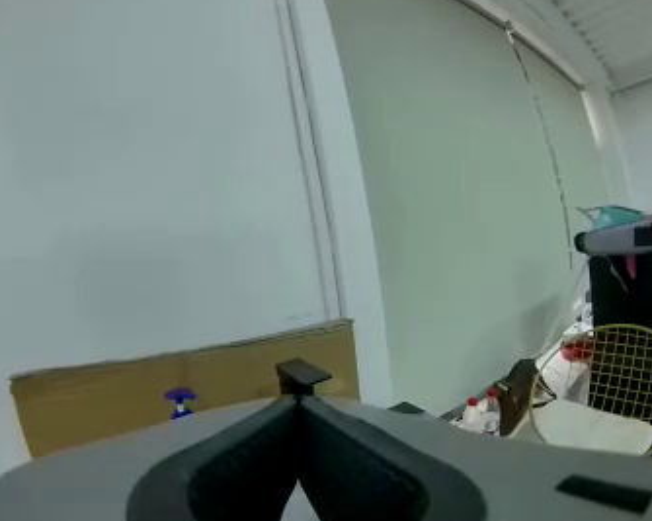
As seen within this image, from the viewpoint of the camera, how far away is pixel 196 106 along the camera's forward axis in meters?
0.493

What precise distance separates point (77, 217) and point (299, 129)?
1.532ft

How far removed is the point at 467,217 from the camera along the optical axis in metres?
1.106

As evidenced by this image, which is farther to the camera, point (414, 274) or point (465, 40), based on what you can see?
point (465, 40)

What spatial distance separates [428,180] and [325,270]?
632mm

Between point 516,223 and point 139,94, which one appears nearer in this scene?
point 139,94

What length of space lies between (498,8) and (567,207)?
4.677 feet

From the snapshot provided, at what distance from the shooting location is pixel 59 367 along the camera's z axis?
13.60 inches

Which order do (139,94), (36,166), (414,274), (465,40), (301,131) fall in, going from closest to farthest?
(36,166) → (139,94) → (301,131) → (414,274) → (465,40)

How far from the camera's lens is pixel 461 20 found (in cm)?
132.9

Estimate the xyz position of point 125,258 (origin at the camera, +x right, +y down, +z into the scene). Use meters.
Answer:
(-0.330, -0.002, 0.422)

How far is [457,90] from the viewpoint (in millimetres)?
1179

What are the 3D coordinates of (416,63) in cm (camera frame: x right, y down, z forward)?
(38.9, -80.4, 105.9)

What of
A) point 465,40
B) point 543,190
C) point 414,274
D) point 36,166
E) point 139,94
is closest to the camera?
point 36,166

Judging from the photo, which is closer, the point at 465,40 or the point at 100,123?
the point at 100,123

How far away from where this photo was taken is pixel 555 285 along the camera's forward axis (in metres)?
1.520

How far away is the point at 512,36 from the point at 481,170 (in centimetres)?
154.3

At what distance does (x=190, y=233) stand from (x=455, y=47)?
1556 millimetres

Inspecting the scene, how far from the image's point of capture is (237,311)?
1.663 feet

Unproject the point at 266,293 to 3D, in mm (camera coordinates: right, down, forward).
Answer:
(-110, 62, 537)

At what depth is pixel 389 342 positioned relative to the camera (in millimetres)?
874

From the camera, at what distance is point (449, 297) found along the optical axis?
102.2 centimetres

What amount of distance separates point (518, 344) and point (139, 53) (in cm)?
171.9
